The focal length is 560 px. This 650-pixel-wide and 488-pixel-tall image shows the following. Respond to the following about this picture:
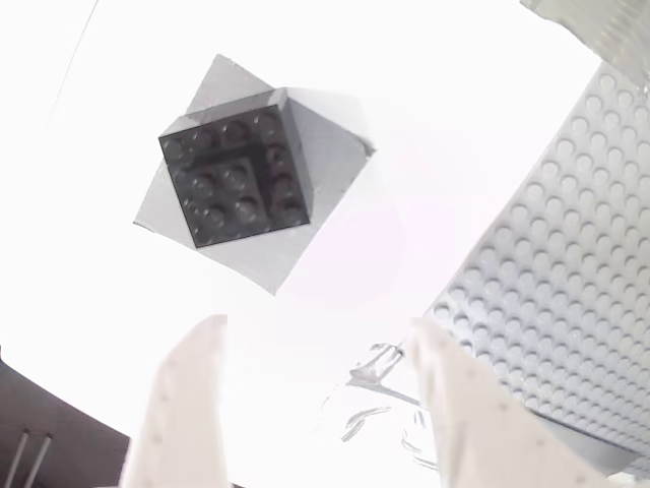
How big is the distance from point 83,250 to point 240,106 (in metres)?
0.077

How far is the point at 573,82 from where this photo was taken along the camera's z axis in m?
0.144

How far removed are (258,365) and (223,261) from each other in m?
0.041

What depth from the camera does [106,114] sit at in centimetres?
14.5

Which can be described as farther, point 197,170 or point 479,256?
point 479,256

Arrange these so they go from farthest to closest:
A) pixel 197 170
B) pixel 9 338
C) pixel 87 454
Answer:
1. pixel 87 454
2. pixel 9 338
3. pixel 197 170

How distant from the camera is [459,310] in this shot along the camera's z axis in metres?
0.175

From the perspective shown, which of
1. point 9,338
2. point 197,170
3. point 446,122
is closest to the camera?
point 197,170

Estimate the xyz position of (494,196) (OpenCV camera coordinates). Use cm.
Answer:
(4.0, -0.8, 16.0)

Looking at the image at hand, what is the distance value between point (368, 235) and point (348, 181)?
1.8 centimetres

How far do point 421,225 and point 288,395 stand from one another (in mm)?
80

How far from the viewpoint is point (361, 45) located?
140 mm

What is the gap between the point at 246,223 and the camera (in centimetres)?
13.6

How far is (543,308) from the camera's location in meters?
0.175

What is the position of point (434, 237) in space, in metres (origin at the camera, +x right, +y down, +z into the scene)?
(0.023, 0.004, 0.165)

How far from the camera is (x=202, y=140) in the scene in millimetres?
128

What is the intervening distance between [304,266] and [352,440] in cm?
8.0

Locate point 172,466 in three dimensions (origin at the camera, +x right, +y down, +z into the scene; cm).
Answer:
(-2.5, 3.3, 6.5)

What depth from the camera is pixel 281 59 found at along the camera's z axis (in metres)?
0.141

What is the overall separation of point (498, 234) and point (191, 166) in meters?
0.090

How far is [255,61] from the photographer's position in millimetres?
141

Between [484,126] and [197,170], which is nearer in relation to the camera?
[197,170]
